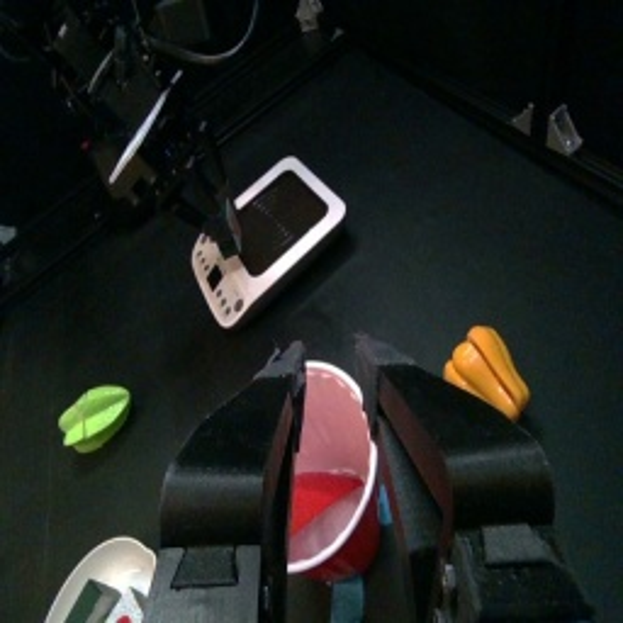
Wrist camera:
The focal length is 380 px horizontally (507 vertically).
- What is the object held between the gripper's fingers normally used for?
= Holding drinks
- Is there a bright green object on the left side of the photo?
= Yes, there is.
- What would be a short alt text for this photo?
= Robot gripper over a dark table with toy items
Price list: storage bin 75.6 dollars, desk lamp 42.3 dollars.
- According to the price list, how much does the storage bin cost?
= 75.6 dollars
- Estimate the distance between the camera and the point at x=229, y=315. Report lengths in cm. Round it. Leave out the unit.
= 47
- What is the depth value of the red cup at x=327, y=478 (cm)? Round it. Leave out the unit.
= 34
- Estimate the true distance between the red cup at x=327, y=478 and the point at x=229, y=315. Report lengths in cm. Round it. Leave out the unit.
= 20
